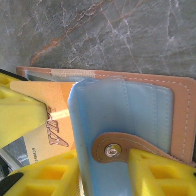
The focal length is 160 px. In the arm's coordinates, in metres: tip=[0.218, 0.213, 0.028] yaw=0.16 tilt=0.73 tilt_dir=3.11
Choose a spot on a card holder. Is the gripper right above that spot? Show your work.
Card holder: at (184, 104)
Where the gripper would land: (108, 156)
Offset right in the picture ≈ 0.032 m
Offset up in the picture ≈ 0.036 m
Picture right, in the arm's axes = (cos(yaw), sin(yaw)) = (cos(0.16), sin(0.16)) = (0.987, 0.159)
Picture up, in the arm's axes = (-sin(yaw), cos(yaw)) = (-0.159, 0.987)
Move = offset right × picture right + offset up × picture up = 0.032 × (0.987, 0.159) + 0.036 × (-0.159, 0.987) = (0.026, 0.041) m
New position = tip + move = (0.218, 0.213) + (0.026, 0.041) = (0.244, 0.254) m
Length of the move = √(0.026² + 0.041²) = 0.049 m
Lined up (within 0.02 m)? 0.049 ≥ 0.02, so no
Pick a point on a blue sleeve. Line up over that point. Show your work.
Blue sleeve: at (98, 109)
Where the gripper would land: (108, 156)
Offset right in the picture ≈ -0.004 m
Offset up in the picture ≈ 0.030 m
Picture right, in the arm's axes = (cos(yaw), sin(yaw)) = (cos(0.16), sin(0.16)) = (0.987, 0.159)
Picture up, in the arm's axes = (-sin(yaw), cos(yaw)) = (-0.159, 0.987)
Move = offset right × picture right + offset up × picture up = -0.004 × (0.987, 0.159) + 0.030 × (-0.159, 0.987) = (-0.009, 0.029) m
New position = tip + move = (0.218, 0.213) + (-0.009, 0.029) = (0.209, 0.242) m
Length of the move = √((-0.009)² + 0.029²) = 0.030 m
Already lined up (within 0.02 m)? 0.030 ≥ 0.02, so no
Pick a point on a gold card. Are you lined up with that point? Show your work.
Gold card: at (52, 104)
Where the gripper would land: (108, 156)
Offset right in the picture ≈ -0.047 m
Offset up in the picture ≈ 0.022 m
Picture right, in the arm's axes = (cos(yaw), sin(yaw)) = (cos(0.16), sin(0.16)) = (0.987, 0.159)
Picture up, in the arm's axes = (-sin(yaw), cos(yaw)) = (-0.159, 0.987)
Move = offset right × picture right + offset up × picture up = -0.047 × (0.987, 0.159) + 0.022 × (-0.159, 0.987) = (-0.050, 0.014) m
New position = tip + move = (0.218, 0.213) + (-0.050, 0.014) = (0.168, 0.227) m
Length of the move = √((-0.050)² + 0.014²) = 0.052 m
Lined up (within 0.02 m)? 0.052 ≥ 0.02, so no
